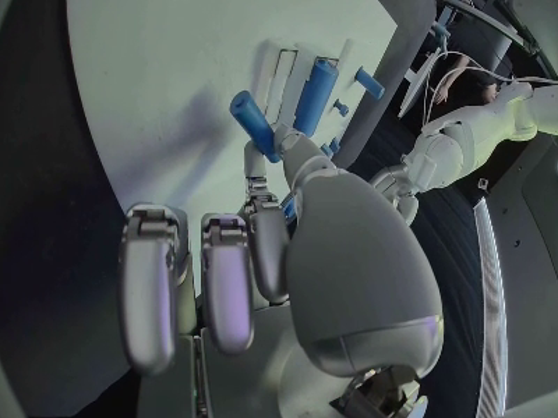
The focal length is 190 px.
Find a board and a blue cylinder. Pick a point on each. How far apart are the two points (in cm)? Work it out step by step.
Board: pixel (161, 16), depth ≈ 5.9 cm
Blue cylinder: pixel (315, 92), depth ≈ 15.5 cm
Offset across the image ≈ 8.0 cm
Depth offset = 15.5 - 5.9 = 9.6 cm
Total distance = √(offset across the image² + depth offset²) = √(8.0² + 9.6²) = 12.5 cm
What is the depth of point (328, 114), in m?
0.260
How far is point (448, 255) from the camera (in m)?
1.205
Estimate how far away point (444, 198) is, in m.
1.631
